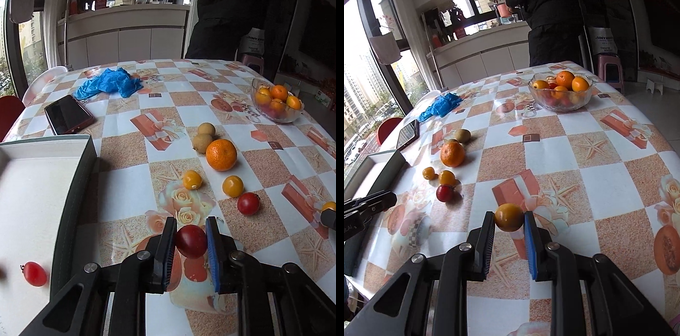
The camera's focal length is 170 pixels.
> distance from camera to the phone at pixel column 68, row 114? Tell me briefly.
The camera is 280 millimeters from the phone at pixel column 68, row 114.
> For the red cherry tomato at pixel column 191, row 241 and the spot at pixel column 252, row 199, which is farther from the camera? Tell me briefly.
The spot at pixel column 252, row 199 is the farther one.
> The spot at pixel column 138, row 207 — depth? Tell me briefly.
172 millimeters or so.
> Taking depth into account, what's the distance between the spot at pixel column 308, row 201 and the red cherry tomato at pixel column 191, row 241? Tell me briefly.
I'd say 184 millimeters.
